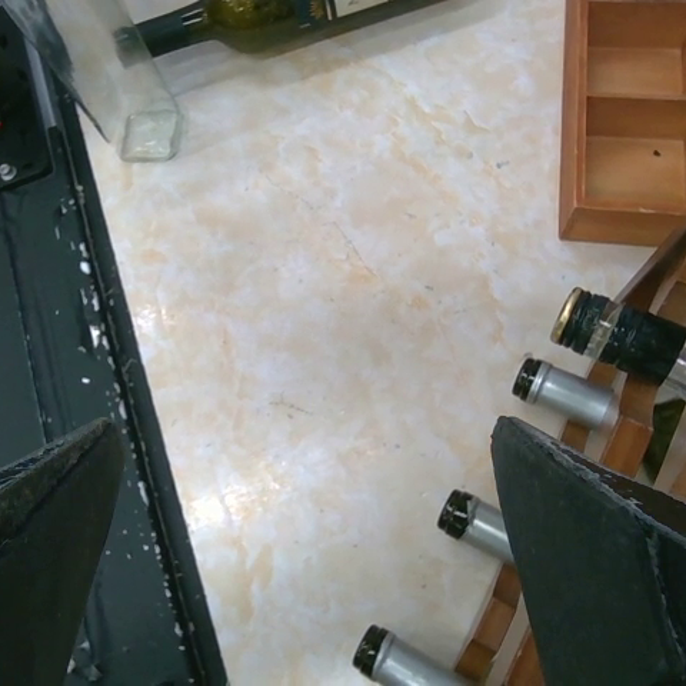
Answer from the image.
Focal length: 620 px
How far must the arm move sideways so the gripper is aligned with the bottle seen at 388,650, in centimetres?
right 4.1 centimetres

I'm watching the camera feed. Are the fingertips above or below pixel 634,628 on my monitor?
above

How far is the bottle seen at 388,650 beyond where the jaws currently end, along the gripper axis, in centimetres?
1.4 centimetres

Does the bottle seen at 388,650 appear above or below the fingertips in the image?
below

